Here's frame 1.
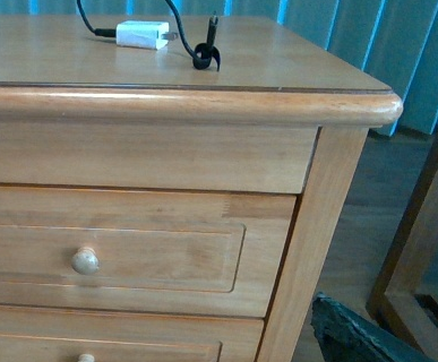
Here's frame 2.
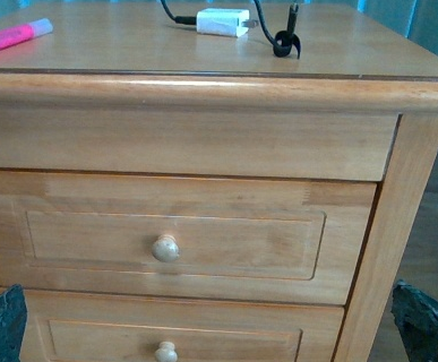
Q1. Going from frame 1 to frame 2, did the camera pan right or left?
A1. Left

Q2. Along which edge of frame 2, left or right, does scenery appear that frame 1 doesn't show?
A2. Left

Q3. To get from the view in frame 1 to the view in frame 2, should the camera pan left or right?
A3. Left

